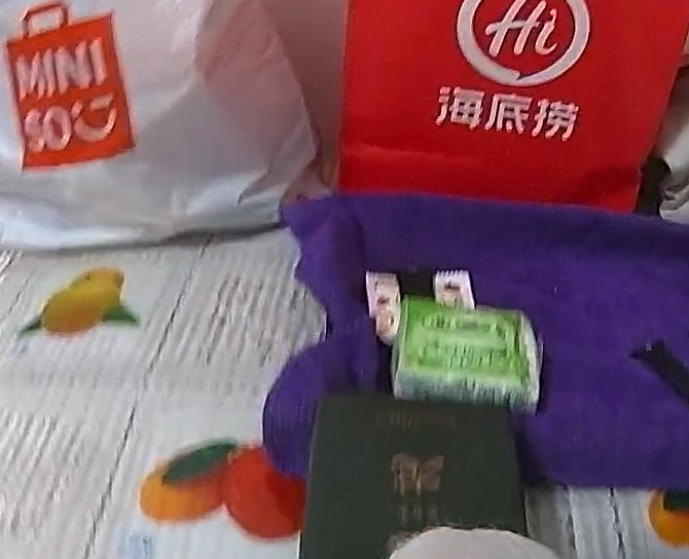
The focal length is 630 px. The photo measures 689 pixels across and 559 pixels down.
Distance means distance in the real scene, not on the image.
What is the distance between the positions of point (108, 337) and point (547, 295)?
27.4 cm

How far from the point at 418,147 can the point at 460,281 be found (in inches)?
4.49

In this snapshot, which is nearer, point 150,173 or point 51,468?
point 51,468

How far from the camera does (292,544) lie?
254 millimetres

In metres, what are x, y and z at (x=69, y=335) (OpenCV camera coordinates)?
(-0.170, 0.024, 0.364)

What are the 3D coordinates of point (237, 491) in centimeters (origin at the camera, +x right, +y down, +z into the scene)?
(-5.2, 9.3, 27.6)

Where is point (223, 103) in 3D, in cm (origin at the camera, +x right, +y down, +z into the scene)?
(-7.5, -10.7, 36.7)

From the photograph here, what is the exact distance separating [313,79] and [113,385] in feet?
0.955

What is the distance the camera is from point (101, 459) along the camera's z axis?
29.1 cm

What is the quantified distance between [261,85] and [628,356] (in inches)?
11.22

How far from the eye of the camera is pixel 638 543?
249 mm

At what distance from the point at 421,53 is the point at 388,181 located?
0.332 feet

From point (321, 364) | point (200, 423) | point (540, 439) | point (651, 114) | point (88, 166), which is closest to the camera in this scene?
point (540, 439)

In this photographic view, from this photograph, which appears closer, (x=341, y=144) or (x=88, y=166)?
(x=88, y=166)

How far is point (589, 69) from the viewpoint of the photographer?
39.2 centimetres

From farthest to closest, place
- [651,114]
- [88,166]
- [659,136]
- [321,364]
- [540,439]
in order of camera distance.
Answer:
1. [659,136]
2. [651,114]
3. [88,166]
4. [321,364]
5. [540,439]

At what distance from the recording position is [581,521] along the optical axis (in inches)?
10.23

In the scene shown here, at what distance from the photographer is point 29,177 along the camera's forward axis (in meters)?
0.380

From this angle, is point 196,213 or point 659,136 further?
point 659,136

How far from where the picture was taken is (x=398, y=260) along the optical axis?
0.406 m

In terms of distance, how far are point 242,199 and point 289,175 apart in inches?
1.76

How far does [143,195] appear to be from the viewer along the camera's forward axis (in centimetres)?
39.2

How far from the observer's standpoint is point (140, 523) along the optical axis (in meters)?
0.262
